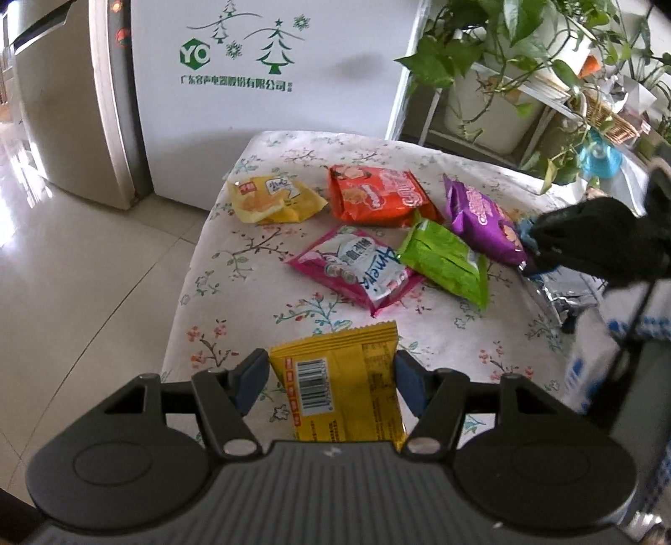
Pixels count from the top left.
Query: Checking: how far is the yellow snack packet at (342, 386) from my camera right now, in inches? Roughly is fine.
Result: 5 inches
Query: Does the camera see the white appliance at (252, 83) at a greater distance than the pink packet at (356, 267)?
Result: yes
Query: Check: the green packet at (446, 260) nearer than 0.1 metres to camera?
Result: no
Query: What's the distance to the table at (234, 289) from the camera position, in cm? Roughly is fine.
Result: 21 centimetres
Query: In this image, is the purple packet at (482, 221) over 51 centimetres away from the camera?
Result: no
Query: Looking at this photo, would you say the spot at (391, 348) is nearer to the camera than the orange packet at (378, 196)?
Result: yes
